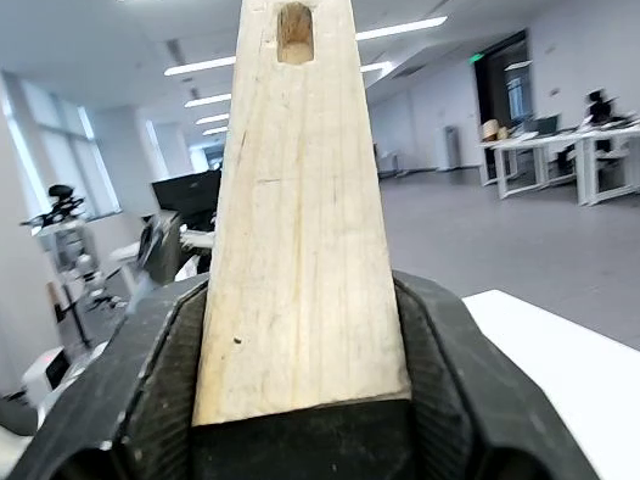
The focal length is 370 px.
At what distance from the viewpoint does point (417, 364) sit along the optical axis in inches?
2.63

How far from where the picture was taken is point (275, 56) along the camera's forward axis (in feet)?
0.347

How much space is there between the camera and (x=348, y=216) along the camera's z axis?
0.285 ft

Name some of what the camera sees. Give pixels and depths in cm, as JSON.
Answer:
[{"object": "leg", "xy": [303, 223], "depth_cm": 8.6}]

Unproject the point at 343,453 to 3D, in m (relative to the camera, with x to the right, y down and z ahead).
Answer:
(0.004, 0.038, 0.065)

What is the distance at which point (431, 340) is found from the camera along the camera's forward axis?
2.48 inches

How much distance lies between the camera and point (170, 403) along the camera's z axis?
0.196 feet

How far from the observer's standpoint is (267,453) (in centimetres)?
6.4

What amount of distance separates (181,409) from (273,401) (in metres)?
0.016

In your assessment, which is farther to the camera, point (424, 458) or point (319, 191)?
point (319, 191)

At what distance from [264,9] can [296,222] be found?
0.070m

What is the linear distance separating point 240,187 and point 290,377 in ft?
0.151

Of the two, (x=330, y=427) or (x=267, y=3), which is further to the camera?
(x=267, y=3)

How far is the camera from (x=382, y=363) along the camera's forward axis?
0.071 meters

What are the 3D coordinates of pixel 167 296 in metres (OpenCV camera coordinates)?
(-0.032, 0.012, 0.076)

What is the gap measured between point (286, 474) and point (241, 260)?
43 mm

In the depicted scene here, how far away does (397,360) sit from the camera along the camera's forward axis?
7.1cm

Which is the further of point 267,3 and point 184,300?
point 267,3
